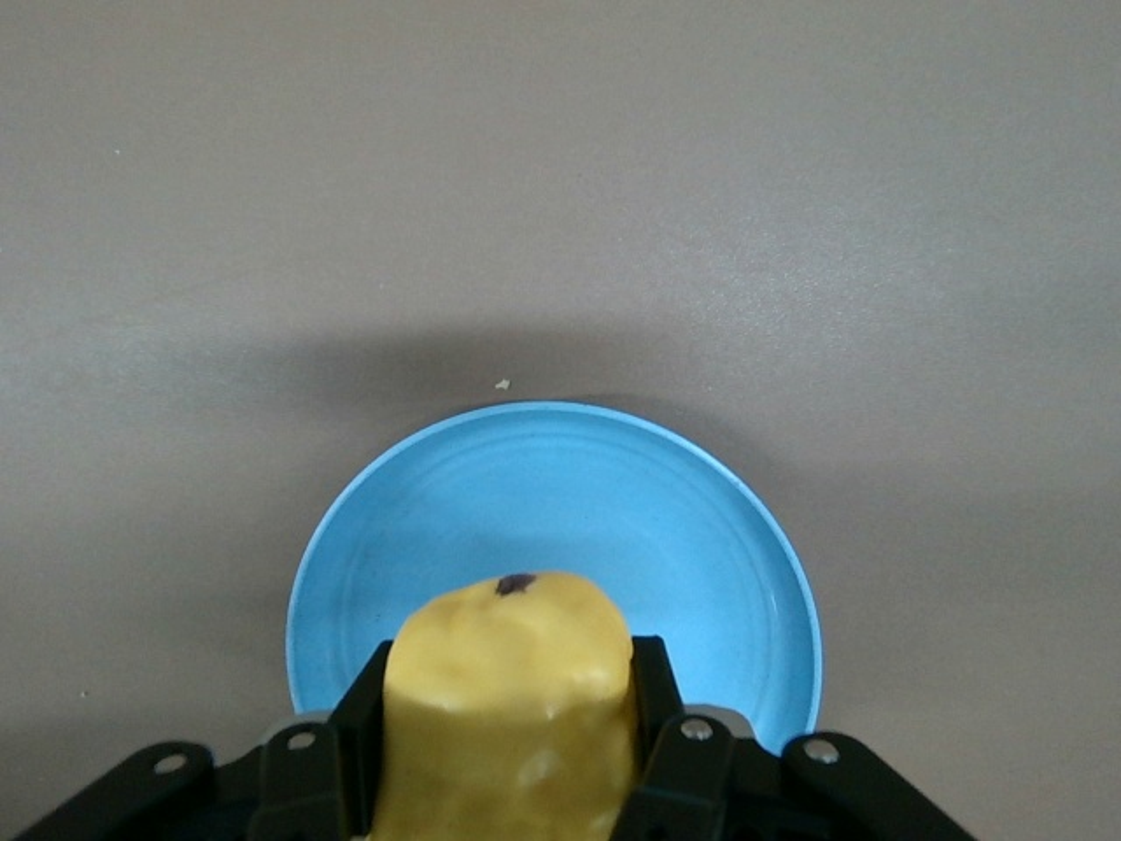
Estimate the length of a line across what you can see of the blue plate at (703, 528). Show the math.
Physical size ≈ 17.8 cm
Edges: (308, 546), (809, 588)
Size in pixels = √((809 − 308)² + (588 − 546)²) = 503 px
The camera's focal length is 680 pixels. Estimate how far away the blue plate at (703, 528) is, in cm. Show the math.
Depth = focal length × physical size ÷ size in pixels = 680 × 17.8 ÷ 503 = 24.1 cm
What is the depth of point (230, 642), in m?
0.281
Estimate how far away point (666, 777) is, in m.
0.099
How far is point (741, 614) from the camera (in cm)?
25.2
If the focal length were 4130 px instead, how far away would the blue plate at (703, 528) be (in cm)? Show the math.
Depth = focal length × physical size ÷ size in pixels = 4130 × 17.8 ÷ 503 = 146.2 cm
